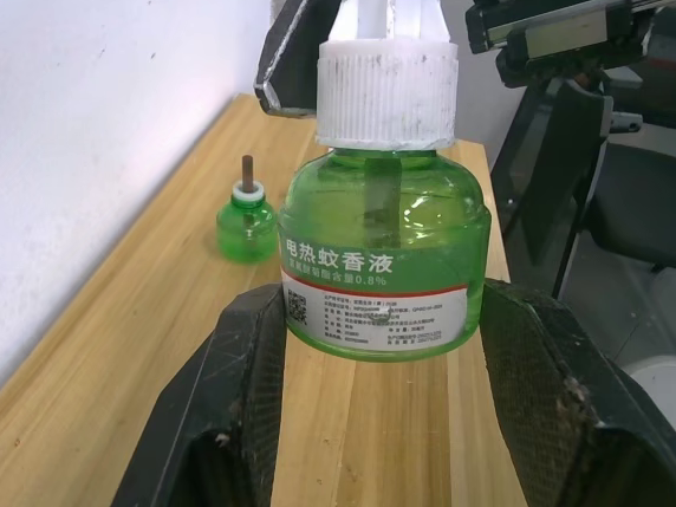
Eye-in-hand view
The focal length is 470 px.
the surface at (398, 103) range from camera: 0.075 m
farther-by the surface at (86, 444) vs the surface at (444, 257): 0.144 m
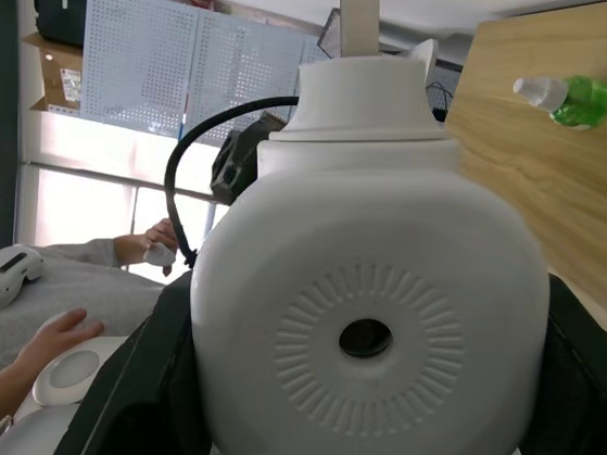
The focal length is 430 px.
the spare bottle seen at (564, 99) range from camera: 0.381 m
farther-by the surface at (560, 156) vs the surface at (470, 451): 0.360 m
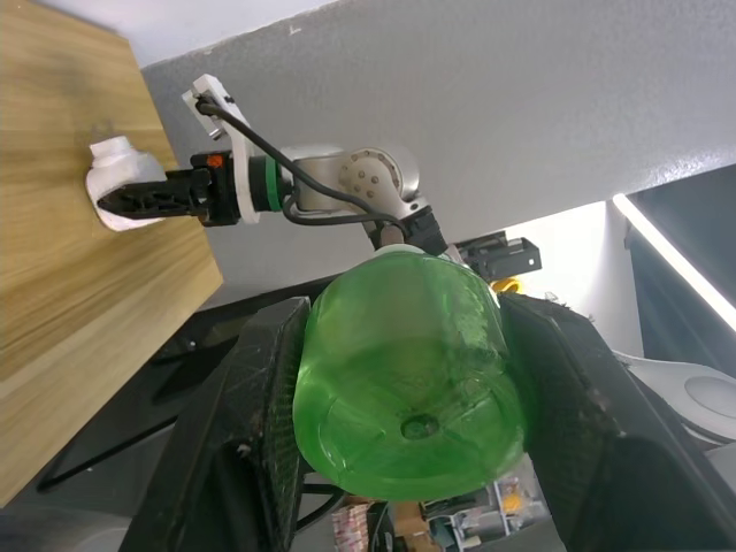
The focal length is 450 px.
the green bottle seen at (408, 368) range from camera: 0.078 m
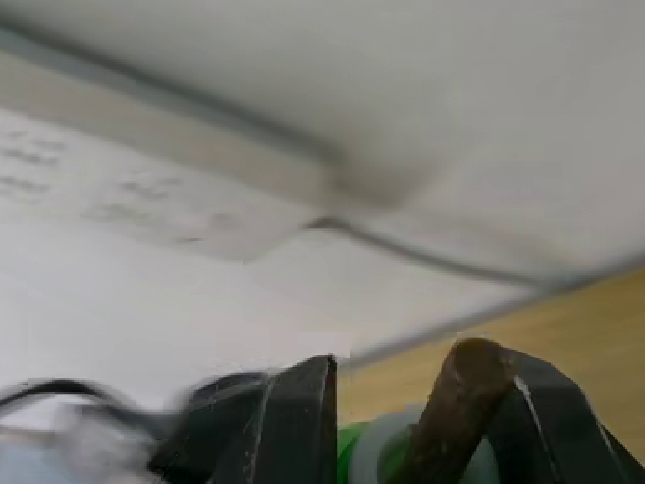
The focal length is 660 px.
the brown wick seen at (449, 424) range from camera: 0.074 m
